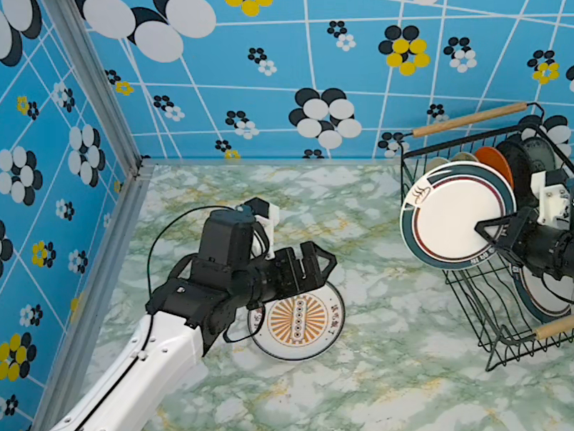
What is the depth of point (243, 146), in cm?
124.6
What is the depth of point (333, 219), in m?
1.124
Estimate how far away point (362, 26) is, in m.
1.002
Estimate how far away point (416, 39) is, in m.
1.037
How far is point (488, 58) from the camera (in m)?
1.063
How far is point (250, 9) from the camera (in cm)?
97.5
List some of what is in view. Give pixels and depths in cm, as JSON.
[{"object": "black plate", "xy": [515, 151], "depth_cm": 103.9}]
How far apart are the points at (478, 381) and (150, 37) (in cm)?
87.8
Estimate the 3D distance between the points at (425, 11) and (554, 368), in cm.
68.6
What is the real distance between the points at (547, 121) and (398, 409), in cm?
71.2
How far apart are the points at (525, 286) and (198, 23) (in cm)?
79.7
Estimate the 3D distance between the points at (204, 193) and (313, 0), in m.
0.481
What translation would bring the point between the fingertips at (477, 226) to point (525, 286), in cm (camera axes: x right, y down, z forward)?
13.5, 12.0, 19.1
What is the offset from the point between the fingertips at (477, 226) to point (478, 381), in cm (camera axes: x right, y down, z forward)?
2.6, 26.9, 10.4
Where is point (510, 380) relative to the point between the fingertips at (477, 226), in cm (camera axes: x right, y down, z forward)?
8.0, 26.7, 10.4
